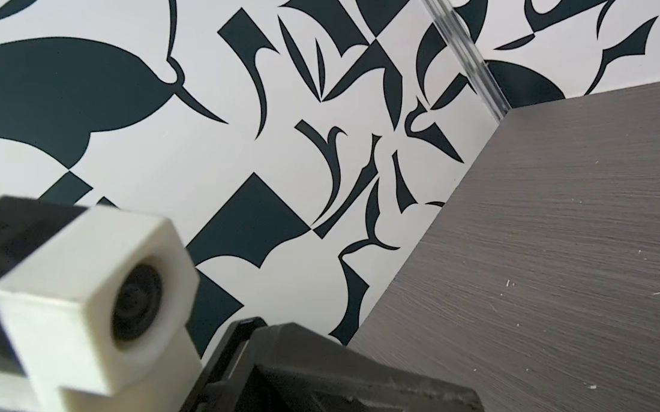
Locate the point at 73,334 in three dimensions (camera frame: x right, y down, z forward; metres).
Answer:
(-0.049, 0.024, 0.089)

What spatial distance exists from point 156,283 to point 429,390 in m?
0.09

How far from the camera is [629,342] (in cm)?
34.1

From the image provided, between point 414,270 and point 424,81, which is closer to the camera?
point 414,270

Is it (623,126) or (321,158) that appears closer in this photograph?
(623,126)

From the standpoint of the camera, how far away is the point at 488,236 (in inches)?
23.82

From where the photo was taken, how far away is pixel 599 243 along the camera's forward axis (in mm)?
439

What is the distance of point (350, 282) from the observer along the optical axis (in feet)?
2.54

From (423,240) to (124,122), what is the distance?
500mm

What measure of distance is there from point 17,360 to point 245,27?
0.67 metres

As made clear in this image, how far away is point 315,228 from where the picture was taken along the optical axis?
0.75m

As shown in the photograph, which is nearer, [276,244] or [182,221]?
[182,221]

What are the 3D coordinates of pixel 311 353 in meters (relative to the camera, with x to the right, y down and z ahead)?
(-0.006, 0.051, 0.150)

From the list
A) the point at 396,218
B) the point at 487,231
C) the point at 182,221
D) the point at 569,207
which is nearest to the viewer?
the point at 569,207

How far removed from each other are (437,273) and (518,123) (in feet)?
1.14

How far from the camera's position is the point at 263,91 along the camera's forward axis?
0.70 meters

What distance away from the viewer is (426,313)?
596mm

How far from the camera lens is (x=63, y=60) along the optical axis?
0.61m

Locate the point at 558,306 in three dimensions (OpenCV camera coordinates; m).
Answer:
(0.267, 0.111, 0.428)

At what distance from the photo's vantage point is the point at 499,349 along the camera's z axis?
0.45 m

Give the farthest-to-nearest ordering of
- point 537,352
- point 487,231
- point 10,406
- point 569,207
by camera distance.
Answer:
point 487,231 > point 569,207 > point 537,352 > point 10,406

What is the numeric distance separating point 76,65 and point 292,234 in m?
0.37

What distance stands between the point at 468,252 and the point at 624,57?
39.4 centimetres
